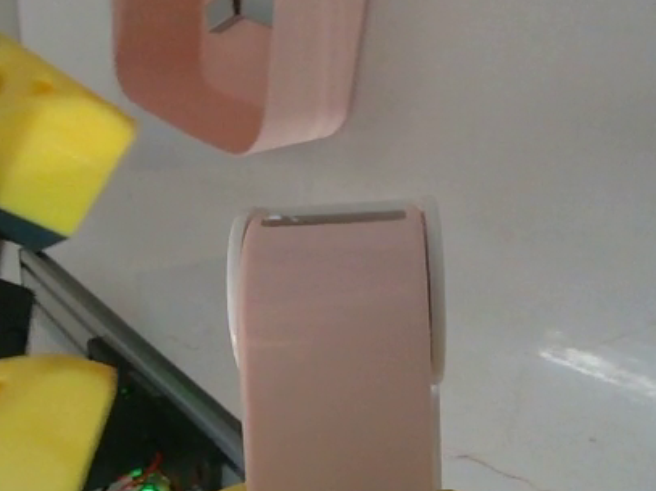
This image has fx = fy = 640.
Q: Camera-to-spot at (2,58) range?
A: about 15 cm
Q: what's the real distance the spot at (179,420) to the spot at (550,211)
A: about 30 cm
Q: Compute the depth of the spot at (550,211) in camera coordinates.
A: about 19 cm
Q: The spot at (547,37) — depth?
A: about 18 cm
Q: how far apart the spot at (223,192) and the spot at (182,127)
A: about 7 cm
